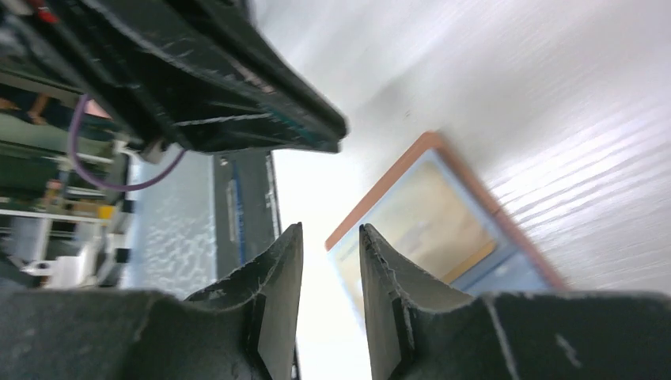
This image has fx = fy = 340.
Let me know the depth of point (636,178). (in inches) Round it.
about 5 inches
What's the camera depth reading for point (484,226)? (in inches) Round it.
about 6 inches
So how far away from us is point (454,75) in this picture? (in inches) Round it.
about 7 inches
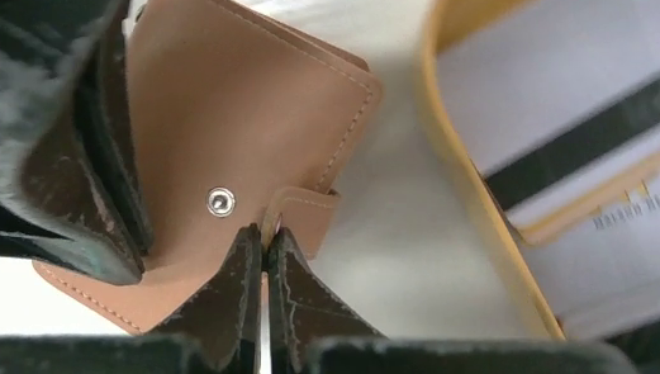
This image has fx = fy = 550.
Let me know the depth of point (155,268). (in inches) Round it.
about 6 inches
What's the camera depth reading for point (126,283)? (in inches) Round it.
about 6 inches
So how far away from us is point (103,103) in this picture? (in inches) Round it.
about 4 inches
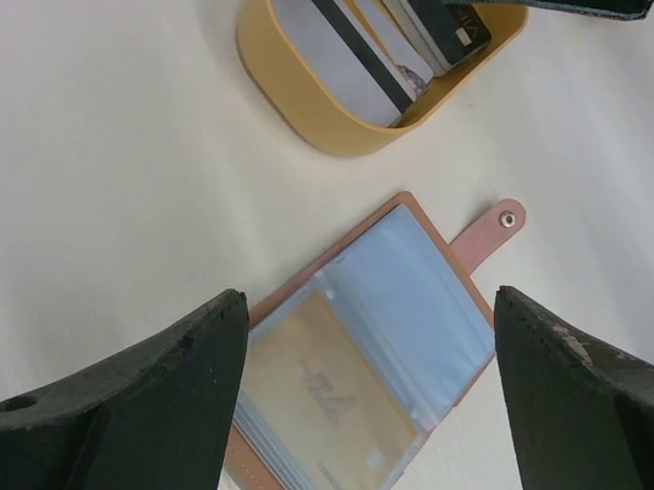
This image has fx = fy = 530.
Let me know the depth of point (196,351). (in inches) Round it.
about 4 inches
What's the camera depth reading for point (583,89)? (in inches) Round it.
about 16 inches
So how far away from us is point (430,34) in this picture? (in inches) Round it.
about 12 inches
